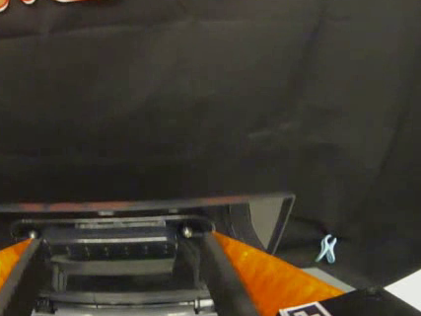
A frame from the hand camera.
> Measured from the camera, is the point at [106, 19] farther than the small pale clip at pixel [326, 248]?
No.
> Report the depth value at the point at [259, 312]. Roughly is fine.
9 centimeters.
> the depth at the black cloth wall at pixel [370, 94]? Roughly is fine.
81 centimeters.
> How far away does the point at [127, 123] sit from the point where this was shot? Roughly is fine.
74 centimeters.
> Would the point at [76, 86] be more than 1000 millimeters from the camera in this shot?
No.
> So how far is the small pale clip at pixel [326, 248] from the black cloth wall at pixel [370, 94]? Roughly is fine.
75 centimeters.
